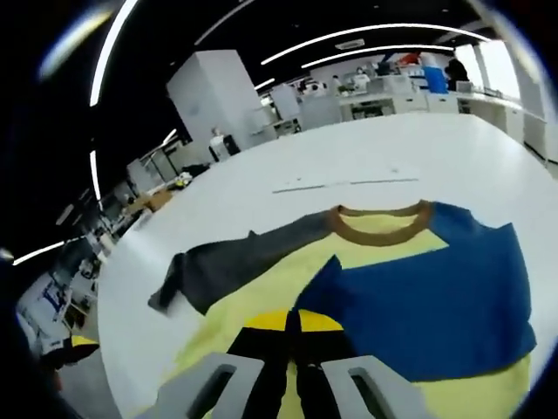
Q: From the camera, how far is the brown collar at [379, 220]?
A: around 0.206 m
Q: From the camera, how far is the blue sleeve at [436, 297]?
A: around 0.109 m
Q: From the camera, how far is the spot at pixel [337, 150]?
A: around 0.461 m
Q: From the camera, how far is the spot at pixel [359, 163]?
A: around 0.353 m
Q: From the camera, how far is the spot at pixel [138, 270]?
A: around 0.405 m
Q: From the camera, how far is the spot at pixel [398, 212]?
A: around 0.203 m
